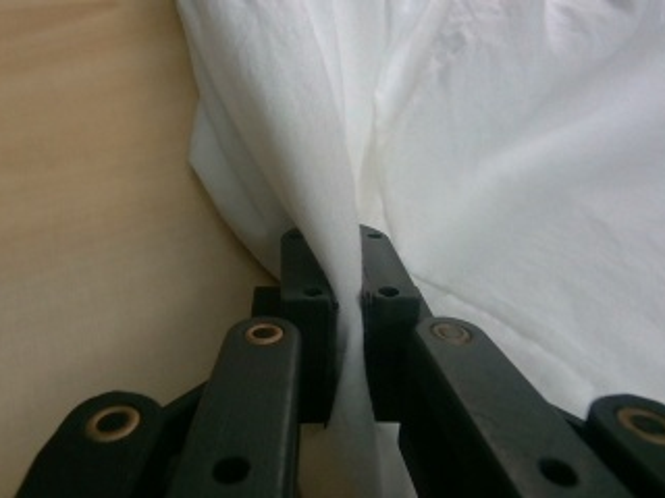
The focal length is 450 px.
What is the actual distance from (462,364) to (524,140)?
10.9 centimetres

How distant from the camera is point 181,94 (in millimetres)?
136

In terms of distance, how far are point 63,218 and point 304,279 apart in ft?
0.23

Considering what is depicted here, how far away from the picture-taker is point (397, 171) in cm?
12.8

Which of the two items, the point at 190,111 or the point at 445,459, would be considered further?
the point at 190,111

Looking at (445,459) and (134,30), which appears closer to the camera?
(445,459)

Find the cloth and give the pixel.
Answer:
(348, 156)

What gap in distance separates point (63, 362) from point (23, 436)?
16 mm

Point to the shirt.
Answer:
(277,113)

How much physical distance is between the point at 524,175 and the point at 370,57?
0.199ft

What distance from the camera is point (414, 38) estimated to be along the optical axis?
15.9 centimetres

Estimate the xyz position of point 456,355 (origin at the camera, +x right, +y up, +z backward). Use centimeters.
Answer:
(1.8, -1.6, -6.9)

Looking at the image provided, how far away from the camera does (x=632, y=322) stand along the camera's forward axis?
12.3 cm

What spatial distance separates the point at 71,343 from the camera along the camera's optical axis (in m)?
0.10

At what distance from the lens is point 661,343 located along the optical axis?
0.13m

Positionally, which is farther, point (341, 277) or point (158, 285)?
point (158, 285)

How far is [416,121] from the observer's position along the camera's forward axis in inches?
5.52

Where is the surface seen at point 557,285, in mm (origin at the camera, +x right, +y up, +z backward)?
(59, -10, -125)

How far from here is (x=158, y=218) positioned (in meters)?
0.12
